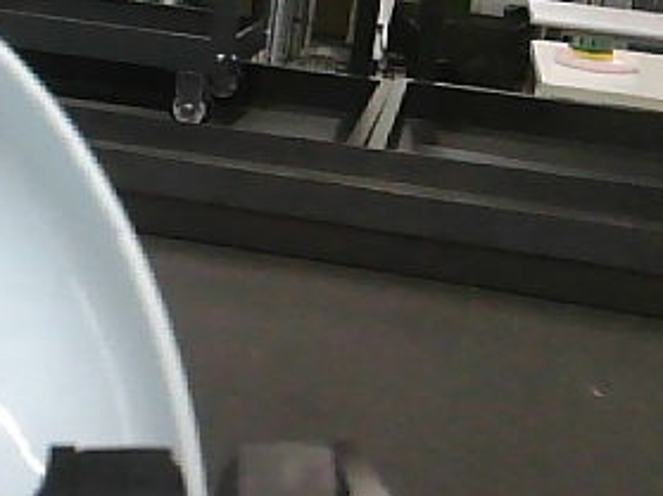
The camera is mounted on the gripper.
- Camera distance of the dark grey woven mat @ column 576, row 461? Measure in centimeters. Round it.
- ~80 centimeters
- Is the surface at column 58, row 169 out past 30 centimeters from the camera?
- no
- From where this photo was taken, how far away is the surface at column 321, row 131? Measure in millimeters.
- ~1776 millimeters
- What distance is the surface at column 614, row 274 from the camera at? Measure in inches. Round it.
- ~41 inches
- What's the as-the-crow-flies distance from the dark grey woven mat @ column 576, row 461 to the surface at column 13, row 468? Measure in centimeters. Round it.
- ~68 centimeters
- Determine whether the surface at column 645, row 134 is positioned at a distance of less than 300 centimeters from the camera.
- yes
